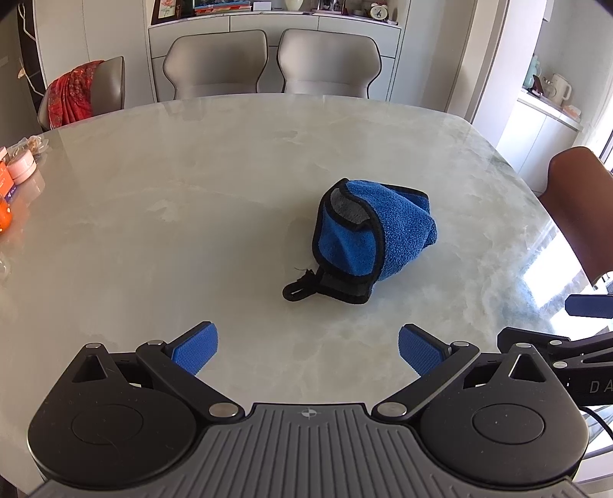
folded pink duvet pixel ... Not in frame
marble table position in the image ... 191,191
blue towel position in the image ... 373,237
